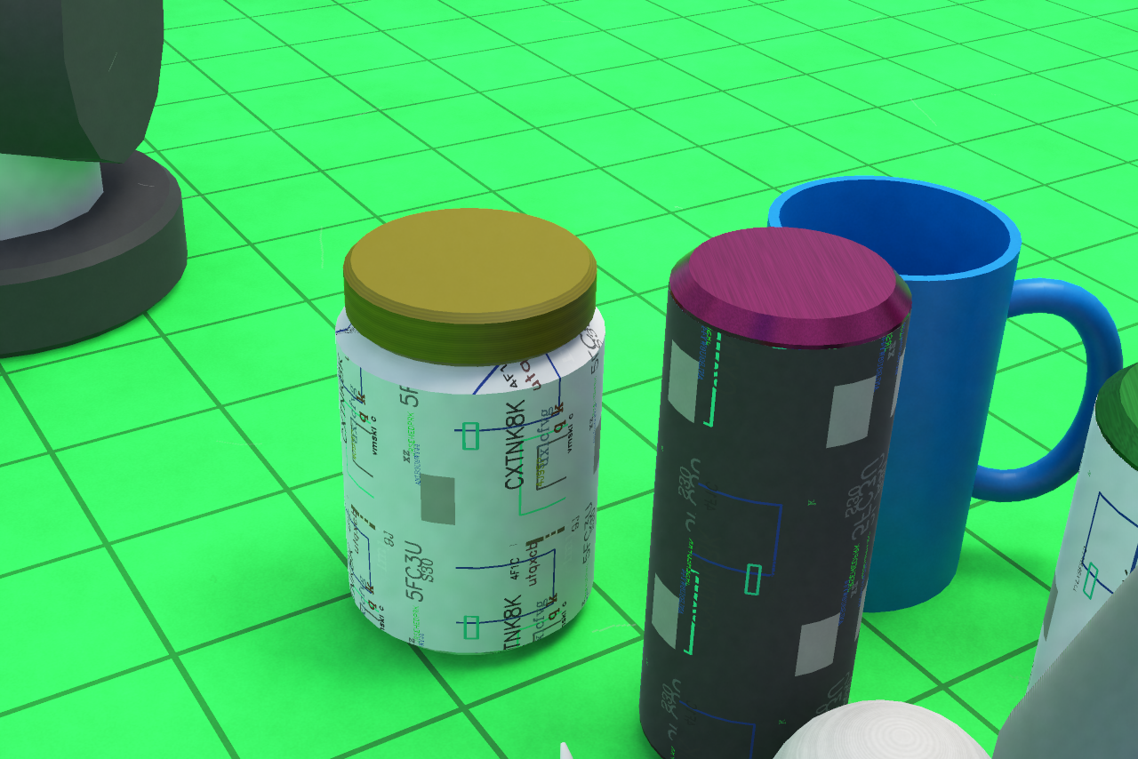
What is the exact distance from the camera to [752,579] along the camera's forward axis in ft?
1.130

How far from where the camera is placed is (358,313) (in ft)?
1.253

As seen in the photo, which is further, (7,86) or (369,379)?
(7,86)

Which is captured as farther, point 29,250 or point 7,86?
point 29,250

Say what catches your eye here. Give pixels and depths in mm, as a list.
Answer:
- can (765, 485): 331 mm

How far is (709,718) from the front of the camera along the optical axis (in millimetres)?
368

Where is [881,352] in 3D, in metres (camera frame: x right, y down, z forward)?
(0.066, -0.006, 0.321)

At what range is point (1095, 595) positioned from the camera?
318 mm

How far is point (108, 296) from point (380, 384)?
22.4cm

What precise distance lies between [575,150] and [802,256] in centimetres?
41.6

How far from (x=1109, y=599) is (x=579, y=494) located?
22.7cm

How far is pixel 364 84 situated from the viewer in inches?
32.12

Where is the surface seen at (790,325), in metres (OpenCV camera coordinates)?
(0.046, -0.011, 0.314)

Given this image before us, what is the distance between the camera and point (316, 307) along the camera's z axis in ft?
1.958

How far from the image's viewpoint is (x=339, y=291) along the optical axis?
60.9 cm

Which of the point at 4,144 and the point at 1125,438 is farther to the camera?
the point at 4,144

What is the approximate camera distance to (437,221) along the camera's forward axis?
412 mm

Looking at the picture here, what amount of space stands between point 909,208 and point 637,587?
0.137 meters
